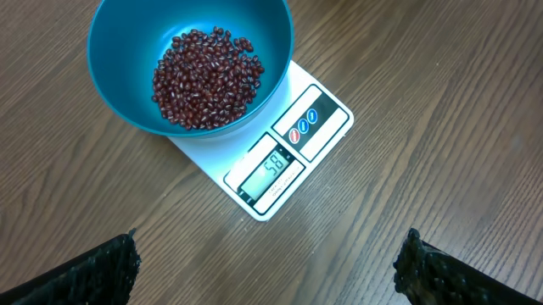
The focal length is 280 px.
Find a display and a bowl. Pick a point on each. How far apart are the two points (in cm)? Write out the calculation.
Display: pixel (274, 164), depth ~ 28.3 cm
Bowl: pixel (134, 25), depth ~ 25.8 cm
Gap in the image plane ~ 18.7 cm
Depth gap = 28.3 - 25.8 = 2.5 cm
Distance = sqrt(gap in the image plane**2 + depth gap**2) = sqrt(18.7**2 + 2.5**2) = 18.9 cm
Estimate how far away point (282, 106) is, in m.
0.29
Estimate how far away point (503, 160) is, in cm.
29.8
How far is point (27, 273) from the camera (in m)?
0.28
